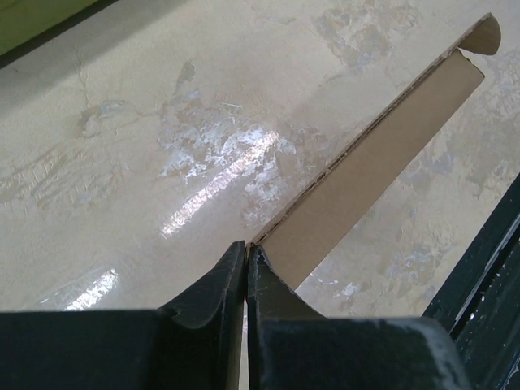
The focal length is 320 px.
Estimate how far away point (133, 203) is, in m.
0.268
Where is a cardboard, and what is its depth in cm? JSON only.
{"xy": [301, 236], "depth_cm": 15.5}
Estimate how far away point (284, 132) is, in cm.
31.4
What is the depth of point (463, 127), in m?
0.369
